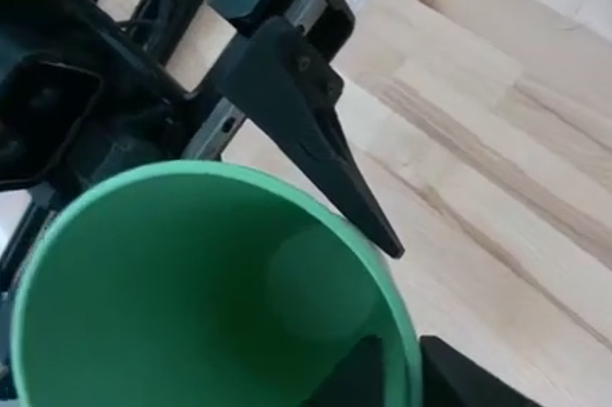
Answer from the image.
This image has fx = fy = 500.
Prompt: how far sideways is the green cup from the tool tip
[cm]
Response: 5.6cm to the left

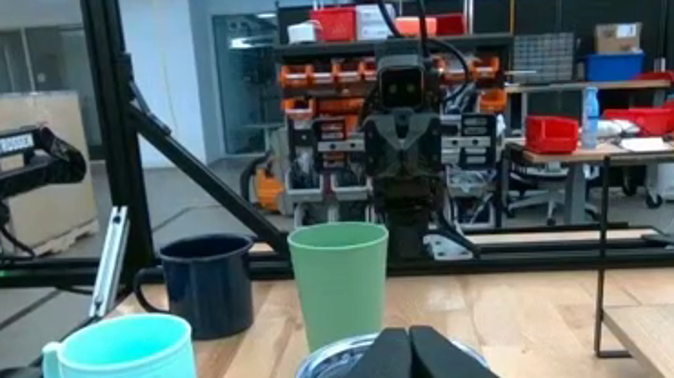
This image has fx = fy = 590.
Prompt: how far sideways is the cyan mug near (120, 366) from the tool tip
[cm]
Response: 14.9cm to the left

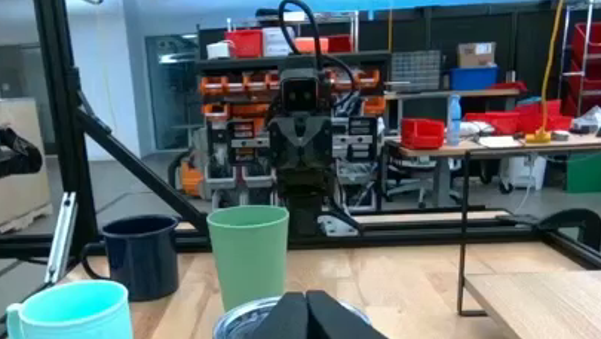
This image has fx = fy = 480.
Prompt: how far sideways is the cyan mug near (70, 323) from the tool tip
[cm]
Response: 14.8cm to the left

